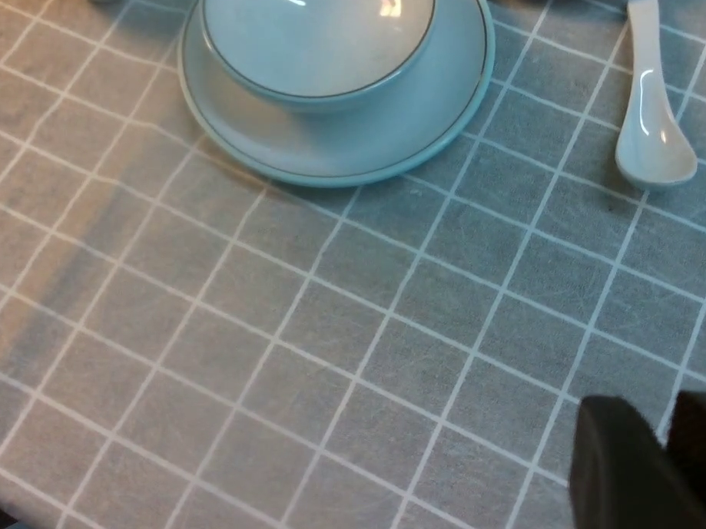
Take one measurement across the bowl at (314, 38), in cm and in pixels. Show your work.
Physical size ≈ 11.5 cm
Opposite edges: (209, 43), (425, 43)
Size in pixels = 425 − 209 = 216 px
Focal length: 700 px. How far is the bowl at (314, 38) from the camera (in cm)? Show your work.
Depth = focal length × physical size / size in pixels = 700 × 11.5 / 216 = 37.3 cm
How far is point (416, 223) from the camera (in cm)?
38.5
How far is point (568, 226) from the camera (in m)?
0.381
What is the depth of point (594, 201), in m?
0.385
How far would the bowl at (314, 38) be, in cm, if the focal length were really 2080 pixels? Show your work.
Depth = focal length × physical size / size in pixels = 2080 × 11.5 / 216 = 110.7 cm
